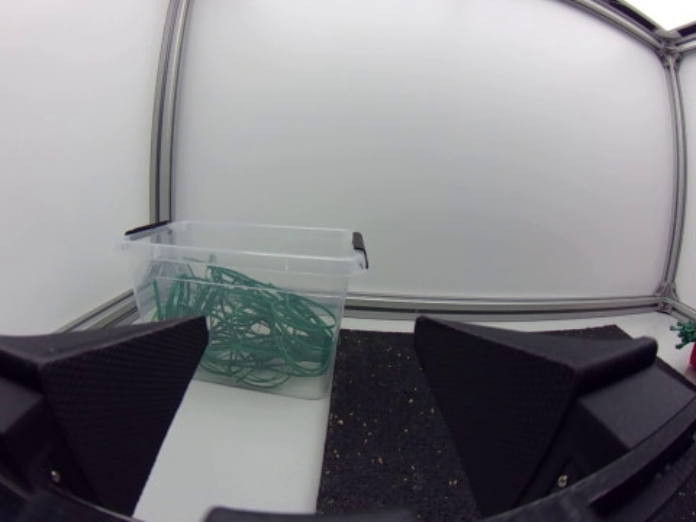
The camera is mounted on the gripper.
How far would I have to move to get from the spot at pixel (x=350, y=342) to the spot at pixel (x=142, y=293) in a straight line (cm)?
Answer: That's roughly 29.7 cm.
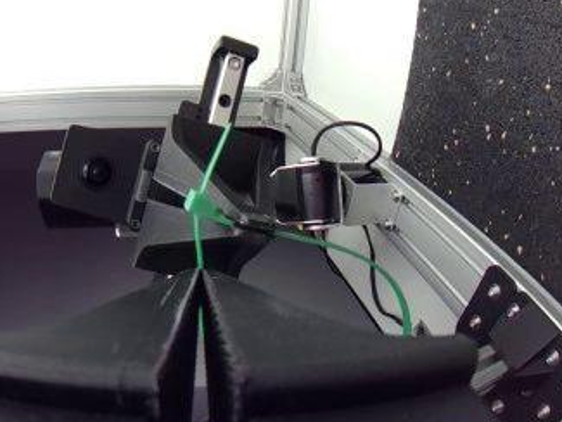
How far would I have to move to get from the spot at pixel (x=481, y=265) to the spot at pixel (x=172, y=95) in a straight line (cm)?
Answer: That's roughly 61.5 cm.
